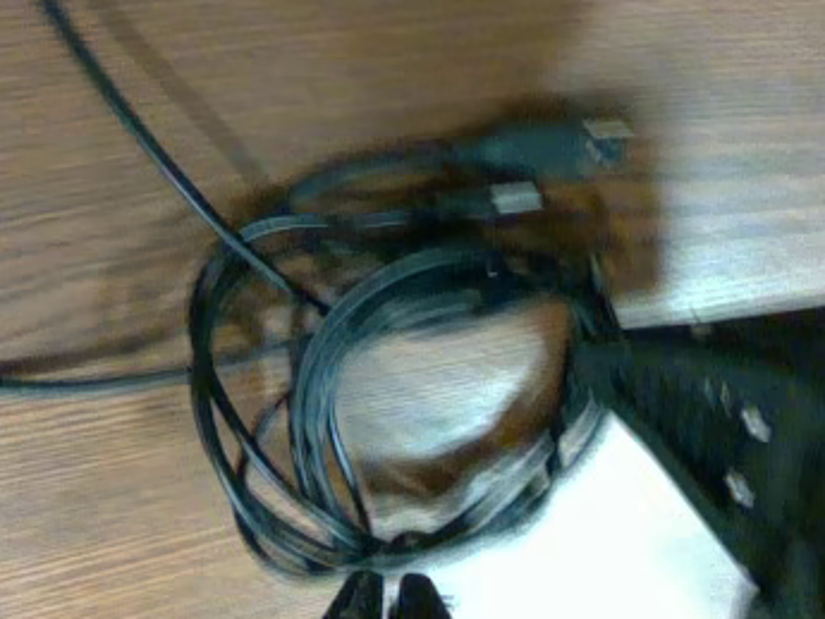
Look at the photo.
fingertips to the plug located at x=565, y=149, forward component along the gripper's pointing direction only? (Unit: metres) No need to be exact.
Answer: 0.15 metres.
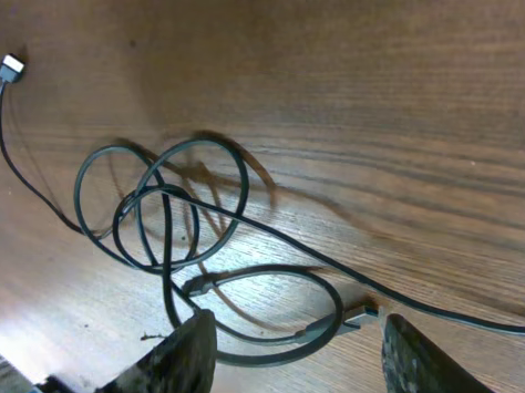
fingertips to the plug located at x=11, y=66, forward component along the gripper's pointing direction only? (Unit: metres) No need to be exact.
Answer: 0.25 metres.
